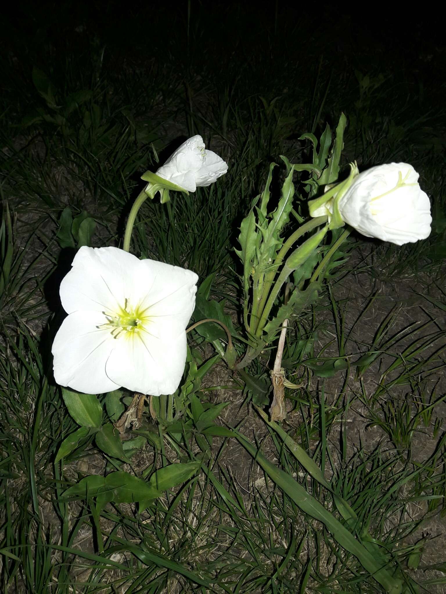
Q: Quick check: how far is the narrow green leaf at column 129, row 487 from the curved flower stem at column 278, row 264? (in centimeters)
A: Best guess: 17.1 cm.
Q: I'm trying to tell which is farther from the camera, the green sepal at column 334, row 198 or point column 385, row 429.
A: That's point column 385, row 429.
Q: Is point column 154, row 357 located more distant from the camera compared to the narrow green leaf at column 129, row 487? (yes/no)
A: no
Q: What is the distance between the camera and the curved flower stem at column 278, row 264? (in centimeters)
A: Maybe 40.2 cm.
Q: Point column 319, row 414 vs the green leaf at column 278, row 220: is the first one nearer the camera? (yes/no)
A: no
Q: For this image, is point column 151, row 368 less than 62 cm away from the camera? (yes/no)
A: yes
